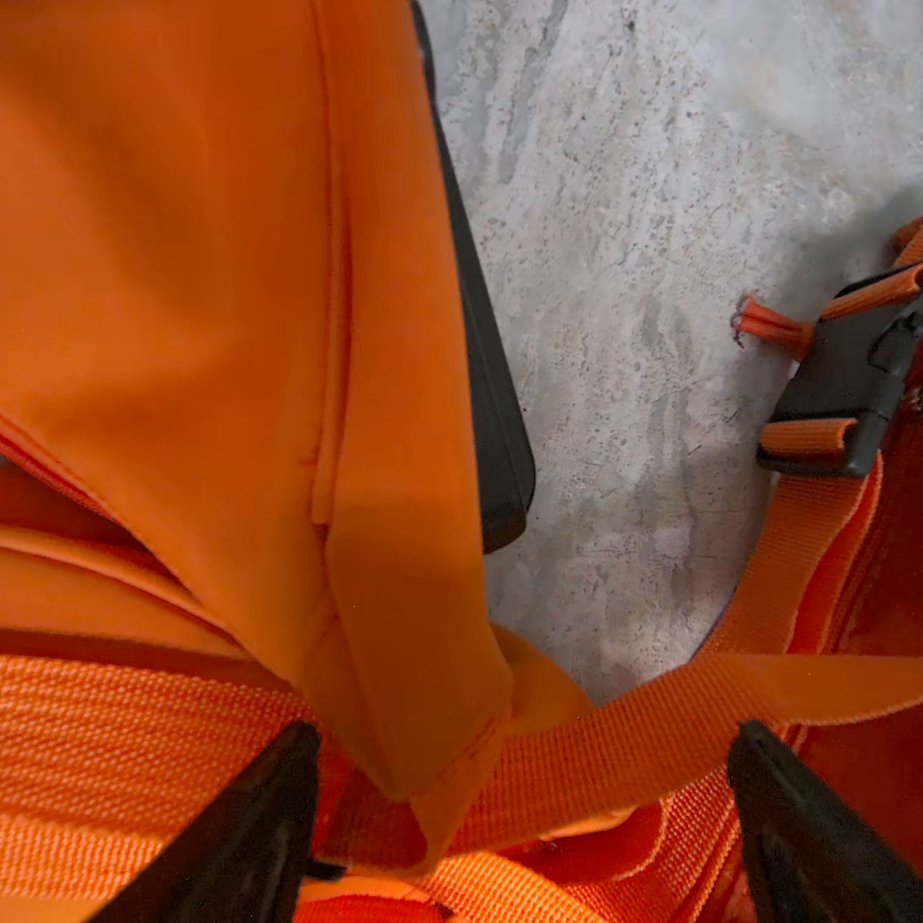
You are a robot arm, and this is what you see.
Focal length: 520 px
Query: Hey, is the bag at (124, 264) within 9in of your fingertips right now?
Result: yep
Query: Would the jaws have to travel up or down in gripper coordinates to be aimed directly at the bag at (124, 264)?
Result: up
